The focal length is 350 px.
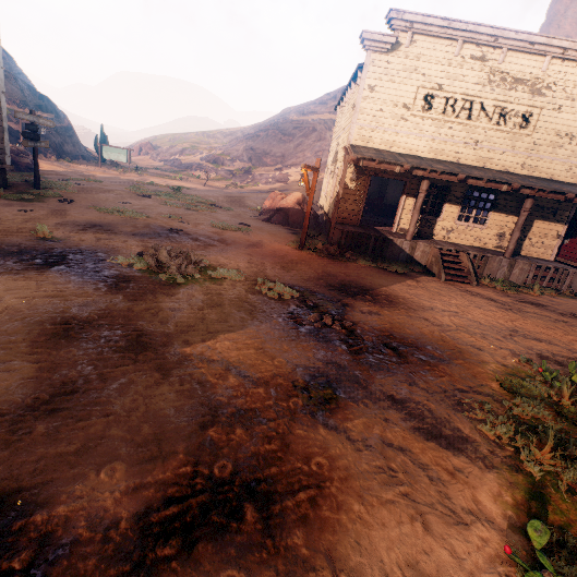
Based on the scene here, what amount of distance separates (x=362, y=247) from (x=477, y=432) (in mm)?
10292

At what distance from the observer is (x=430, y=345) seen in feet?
23.2

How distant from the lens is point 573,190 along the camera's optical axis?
13.5 m

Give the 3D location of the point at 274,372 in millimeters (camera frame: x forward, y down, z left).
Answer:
(5057, 1222, 216)

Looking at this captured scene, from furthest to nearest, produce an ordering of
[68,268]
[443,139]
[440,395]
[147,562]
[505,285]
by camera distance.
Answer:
[443,139] > [505,285] > [68,268] > [440,395] > [147,562]

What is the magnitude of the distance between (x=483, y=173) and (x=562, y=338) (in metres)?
7.16

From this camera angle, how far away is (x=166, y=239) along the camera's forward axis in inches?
452

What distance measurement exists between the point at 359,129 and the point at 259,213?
9129mm

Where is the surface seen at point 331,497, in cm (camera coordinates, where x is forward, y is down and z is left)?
(325, 196, -39)

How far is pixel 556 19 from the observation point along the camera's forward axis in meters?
78.0

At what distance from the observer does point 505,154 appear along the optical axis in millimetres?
14835

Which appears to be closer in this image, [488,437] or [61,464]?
[61,464]

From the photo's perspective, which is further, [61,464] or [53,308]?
[53,308]

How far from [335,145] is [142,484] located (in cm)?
2082

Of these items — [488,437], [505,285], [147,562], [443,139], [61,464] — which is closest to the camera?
[147,562]

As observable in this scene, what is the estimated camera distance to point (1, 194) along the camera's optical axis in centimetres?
1283

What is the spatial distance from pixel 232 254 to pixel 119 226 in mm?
4345

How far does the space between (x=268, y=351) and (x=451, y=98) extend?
13.9 metres

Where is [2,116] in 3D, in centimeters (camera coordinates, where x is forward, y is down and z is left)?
(1345, -679, 1128)

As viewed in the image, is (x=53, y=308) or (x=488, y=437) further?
(x=53, y=308)

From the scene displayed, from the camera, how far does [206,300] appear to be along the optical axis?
7114mm

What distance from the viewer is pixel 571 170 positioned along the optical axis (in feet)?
49.1

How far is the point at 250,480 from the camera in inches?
128
